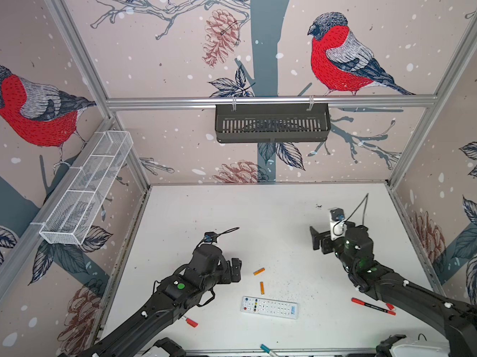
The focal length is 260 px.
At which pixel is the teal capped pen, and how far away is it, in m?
(262, 346), 0.787 m
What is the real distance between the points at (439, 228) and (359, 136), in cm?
47.5
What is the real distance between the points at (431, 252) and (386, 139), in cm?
49.0
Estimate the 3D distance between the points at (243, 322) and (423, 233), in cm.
79.8
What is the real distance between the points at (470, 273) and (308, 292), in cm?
50.5
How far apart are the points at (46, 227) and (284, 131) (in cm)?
86.2
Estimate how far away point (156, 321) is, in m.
0.508
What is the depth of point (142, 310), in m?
0.512
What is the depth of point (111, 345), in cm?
44.8
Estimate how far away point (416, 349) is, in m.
0.564
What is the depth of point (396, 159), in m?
1.187
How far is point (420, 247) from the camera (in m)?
1.065
